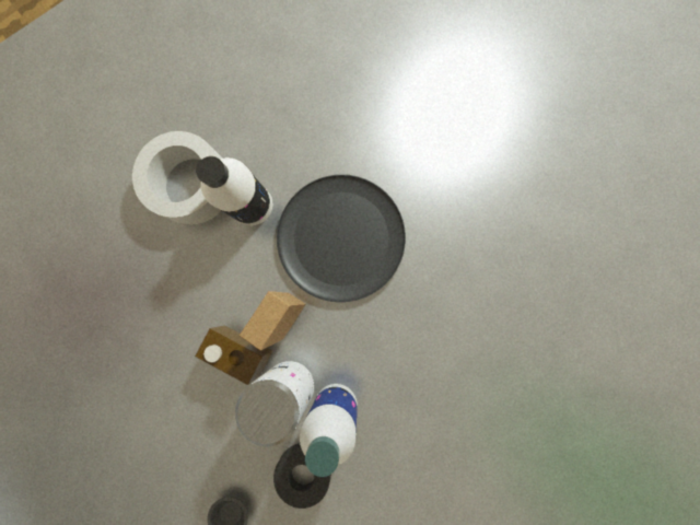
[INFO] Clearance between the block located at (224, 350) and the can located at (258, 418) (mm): 9 mm
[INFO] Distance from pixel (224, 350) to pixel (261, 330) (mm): 92 mm
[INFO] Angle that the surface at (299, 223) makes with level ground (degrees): 3 deg
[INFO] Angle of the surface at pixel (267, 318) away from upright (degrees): 90 deg
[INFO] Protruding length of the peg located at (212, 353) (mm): 6 mm
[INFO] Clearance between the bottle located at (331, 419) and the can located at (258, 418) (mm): 5 mm
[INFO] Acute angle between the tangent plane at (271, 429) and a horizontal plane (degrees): 0 deg
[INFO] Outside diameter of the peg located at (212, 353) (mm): 19 mm
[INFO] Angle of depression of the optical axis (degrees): 84 deg
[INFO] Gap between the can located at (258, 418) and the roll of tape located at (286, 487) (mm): 41 mm
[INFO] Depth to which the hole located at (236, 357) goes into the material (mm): 9 mm
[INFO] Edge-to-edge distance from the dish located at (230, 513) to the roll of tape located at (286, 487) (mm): 45 mm
